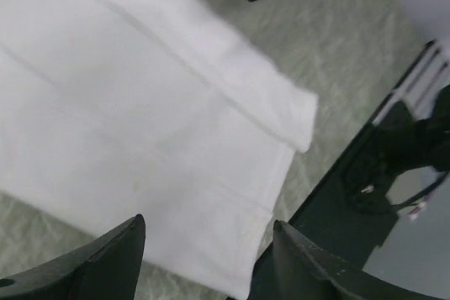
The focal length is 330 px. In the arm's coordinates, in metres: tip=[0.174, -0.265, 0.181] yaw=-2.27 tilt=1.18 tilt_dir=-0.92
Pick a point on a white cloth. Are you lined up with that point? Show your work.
White cloth: at (113, 102)
Where the gripper would land if lowered vertically: (125, 244)
Error right in the image: about -0.024 m
Error up in the image: about 0.128 m
Image right, in the arm's axes = (cos(yaw), sin(yaw)) = (cos(-2.27), sin(-2.27)) = (-0.644, -0.765)
Image up, in the arm's axes = (-sin(yaw), cos(yaw)) = (0.765, -0.644)
Move = error right * image right + error up * image up = -0.024 * (-0.644, -0.765) + 0.128 * (0.765, -0.644) = (0.113, -0.064) m
New position = tip + move = (0.174, -0.265) + (0.113, -0.064) = (0.287, -0.329) m
Distance to move = sqrt(0.113^2 + (-0.064)^2) = 0.130 m
Lined up (within 0.02 m)? 0.130 >= 0.02, so no
